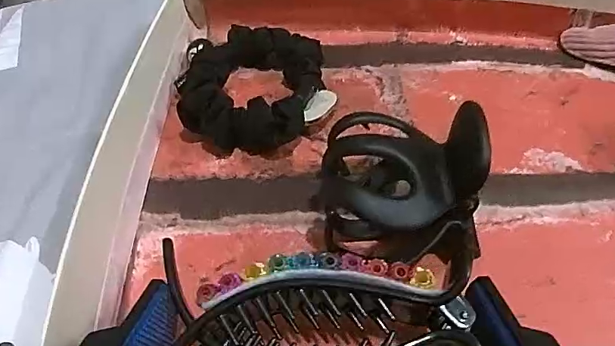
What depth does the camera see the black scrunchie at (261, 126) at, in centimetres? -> Maybe 16.9 cm.
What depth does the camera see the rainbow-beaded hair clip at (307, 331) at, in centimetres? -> Maybe 11.2 cm.
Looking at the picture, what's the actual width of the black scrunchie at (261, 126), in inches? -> Looks like 2.3 in.
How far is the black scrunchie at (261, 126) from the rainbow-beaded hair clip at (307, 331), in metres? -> ~0.082 m
